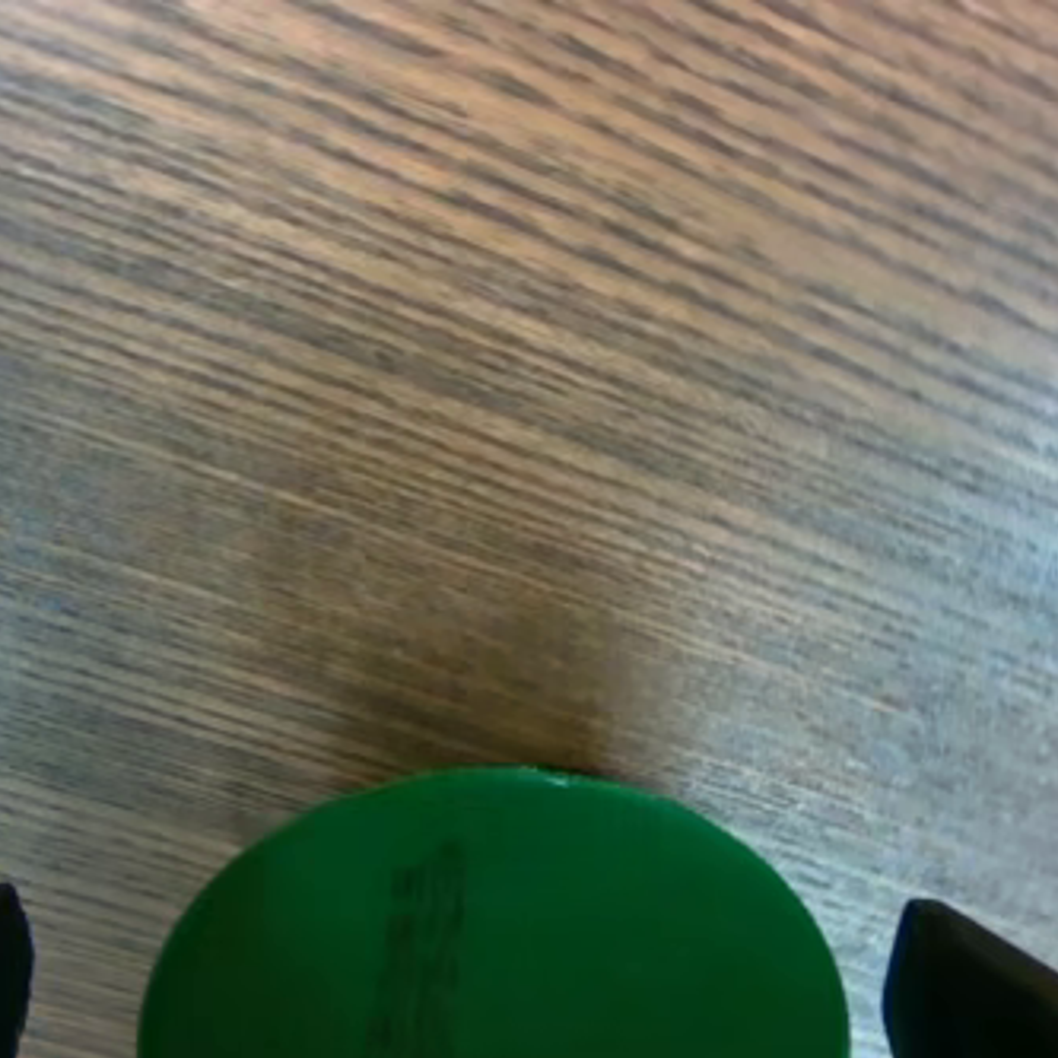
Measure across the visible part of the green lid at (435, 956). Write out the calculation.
True span ≈ 6.4 cm
Endpoints: (163, 956), (830, 956)
Apparent span = 830 − 163 = 667 px
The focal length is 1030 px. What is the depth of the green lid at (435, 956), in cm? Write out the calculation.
Distance from the camera = focal length × true span / apparent span = 1030 × 6.4 / 667 = 9.9 cm
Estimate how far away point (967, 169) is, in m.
0.103
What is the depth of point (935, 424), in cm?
11.3
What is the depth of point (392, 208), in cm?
10.3
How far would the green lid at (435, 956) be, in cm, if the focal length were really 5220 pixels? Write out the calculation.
Distance from the camera = focal length × true span / apparent span = 5220 × 6.4 / 667 = 50.1 cm
